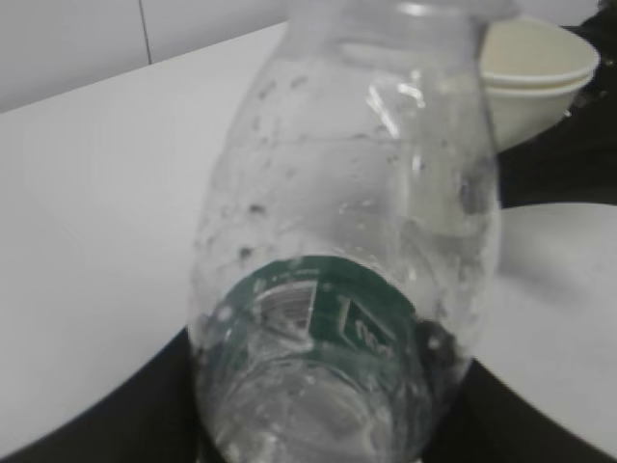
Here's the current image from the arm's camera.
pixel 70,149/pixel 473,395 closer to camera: pixel 473,395
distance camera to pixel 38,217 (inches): 11.4
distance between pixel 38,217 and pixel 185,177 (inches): 3.7
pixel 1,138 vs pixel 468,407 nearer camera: pixel 468,407
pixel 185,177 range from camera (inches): 13.2
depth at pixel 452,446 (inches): 3.5
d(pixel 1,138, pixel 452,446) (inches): 15.9
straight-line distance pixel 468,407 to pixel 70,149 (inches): 14.1
